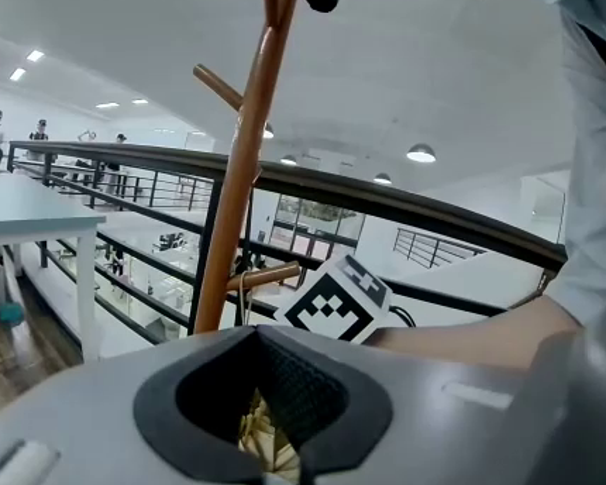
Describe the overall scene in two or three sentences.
The view is from an upper level of a bright, white-walled indoor space, looking past a dark railing toward a lower area. A tilted upright pole with pegs stands in front of the railing, next to a block with a black-and-white square pattern and someone's arm. A few people and a table are visible on the left, and part of the gripper fills the bottom.
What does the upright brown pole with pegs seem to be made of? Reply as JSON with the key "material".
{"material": "wood"}
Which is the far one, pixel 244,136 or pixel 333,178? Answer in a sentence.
It's pixel 333,178.
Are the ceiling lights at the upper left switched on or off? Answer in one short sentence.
They are switched on.
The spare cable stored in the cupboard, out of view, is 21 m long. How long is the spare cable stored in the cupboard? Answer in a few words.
21 m
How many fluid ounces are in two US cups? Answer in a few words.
16 fluid ounces
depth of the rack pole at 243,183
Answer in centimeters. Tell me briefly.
Roughly 20.1cm from the viewpoint.
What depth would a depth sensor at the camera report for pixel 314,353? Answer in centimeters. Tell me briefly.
Close to 7.8cm.
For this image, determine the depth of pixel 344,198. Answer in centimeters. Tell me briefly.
50.9cm from the camera.
